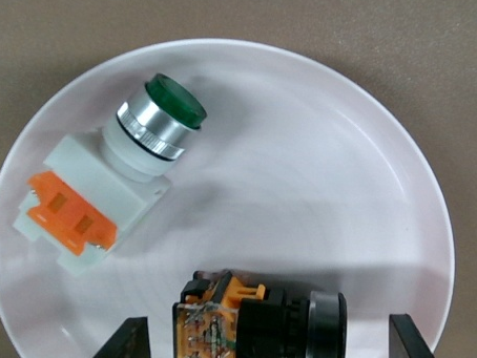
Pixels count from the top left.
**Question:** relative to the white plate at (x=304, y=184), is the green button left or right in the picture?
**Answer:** left

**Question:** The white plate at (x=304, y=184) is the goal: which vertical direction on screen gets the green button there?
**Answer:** down

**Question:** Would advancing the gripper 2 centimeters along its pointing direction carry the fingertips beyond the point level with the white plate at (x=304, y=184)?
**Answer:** Yes.

